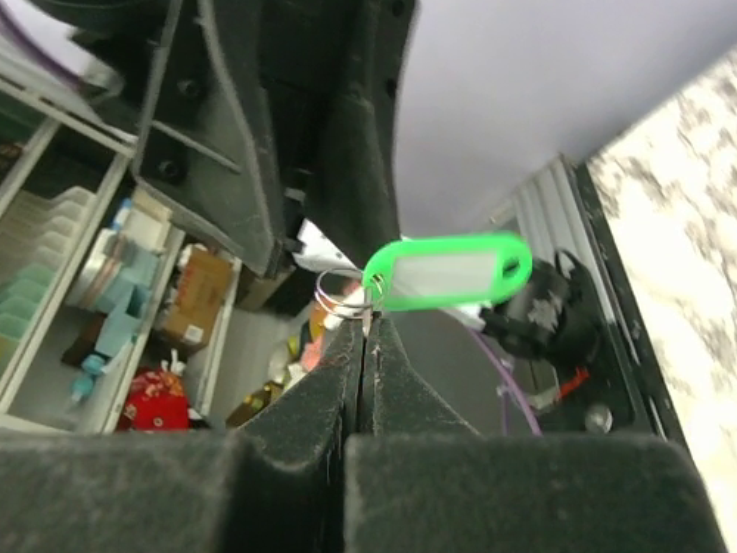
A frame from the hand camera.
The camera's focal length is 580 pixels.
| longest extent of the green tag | 5 centimetres |
